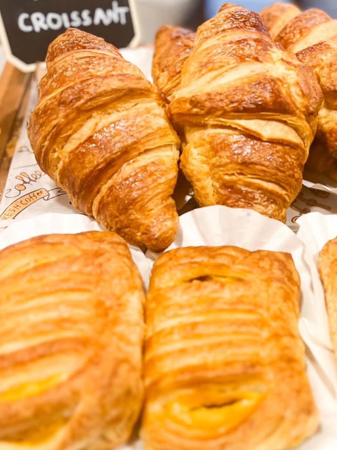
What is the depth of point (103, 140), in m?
0.349
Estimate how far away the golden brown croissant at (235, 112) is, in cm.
35.9
